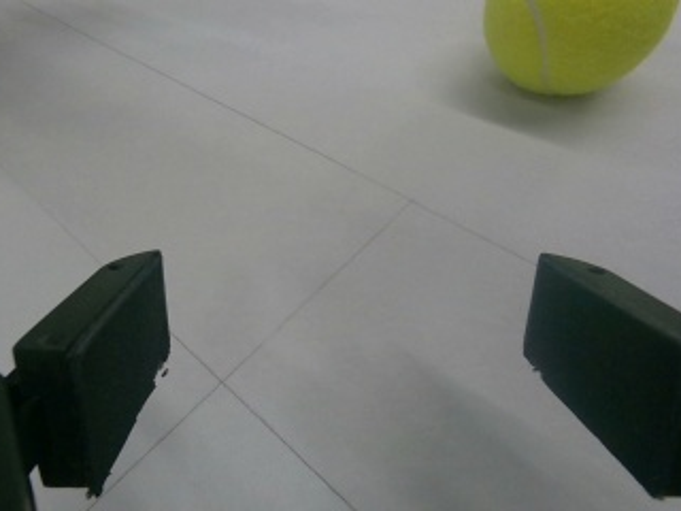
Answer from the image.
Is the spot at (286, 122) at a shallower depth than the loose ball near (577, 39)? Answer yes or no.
No
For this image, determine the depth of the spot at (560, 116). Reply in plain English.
The spot at (560, 116) sits about 20.0 cm away.
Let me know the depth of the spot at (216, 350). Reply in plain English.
The spot at (216, 350) sits about 13.7 cm away.
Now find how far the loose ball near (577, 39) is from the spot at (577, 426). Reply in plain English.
Estimated: 13.0 cm.
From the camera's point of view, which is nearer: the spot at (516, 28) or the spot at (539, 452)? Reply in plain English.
The spot at (539, 452), it seems.
